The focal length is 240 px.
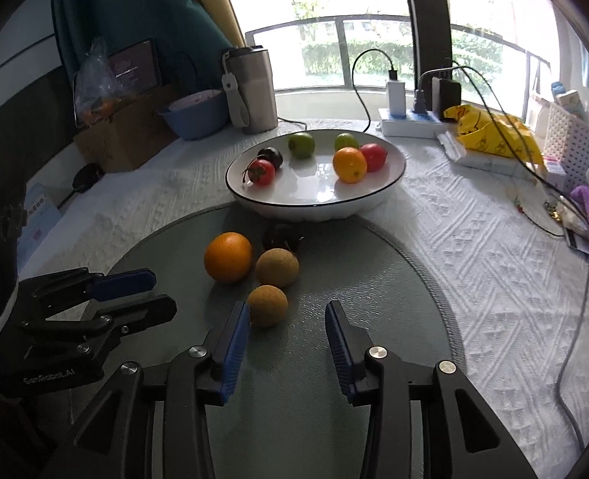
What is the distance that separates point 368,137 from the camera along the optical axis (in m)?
0.258

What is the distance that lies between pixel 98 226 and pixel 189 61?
0.414 meters

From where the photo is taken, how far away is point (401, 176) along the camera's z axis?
0.597 feet

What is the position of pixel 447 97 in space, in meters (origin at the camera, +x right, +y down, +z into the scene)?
(0.226, -0.209, 0.251)

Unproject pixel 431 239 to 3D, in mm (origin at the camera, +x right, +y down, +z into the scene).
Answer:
(110, -1, 169)

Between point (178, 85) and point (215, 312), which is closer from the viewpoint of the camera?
point (215, 312)

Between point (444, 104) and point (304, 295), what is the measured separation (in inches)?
13.34

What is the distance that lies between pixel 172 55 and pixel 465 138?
0.631m

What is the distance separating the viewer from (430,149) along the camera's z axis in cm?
27.1

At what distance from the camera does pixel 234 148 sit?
35.5cm

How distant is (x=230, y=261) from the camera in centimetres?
15.4

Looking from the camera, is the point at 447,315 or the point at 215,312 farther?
the point at 215,312

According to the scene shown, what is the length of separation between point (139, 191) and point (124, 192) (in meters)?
0.050

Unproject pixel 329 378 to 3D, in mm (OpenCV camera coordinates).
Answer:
(19, 75, 113)

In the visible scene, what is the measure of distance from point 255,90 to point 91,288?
375 millimetres

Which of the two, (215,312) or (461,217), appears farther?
(461,217)

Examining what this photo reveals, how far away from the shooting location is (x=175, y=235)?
0.224m

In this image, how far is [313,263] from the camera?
0.171m

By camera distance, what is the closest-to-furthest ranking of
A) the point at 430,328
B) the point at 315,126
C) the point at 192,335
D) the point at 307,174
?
1. the point at 430,328
2. the point at 192,335
3. the point at 307,174
4. the point at 315,126

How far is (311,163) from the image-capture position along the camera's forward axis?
26.5 centimetres

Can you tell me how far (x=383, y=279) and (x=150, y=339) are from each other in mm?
174

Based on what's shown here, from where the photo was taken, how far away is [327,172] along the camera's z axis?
24.7 centimetres

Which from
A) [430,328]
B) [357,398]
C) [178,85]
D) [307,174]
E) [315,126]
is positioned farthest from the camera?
[178,85]
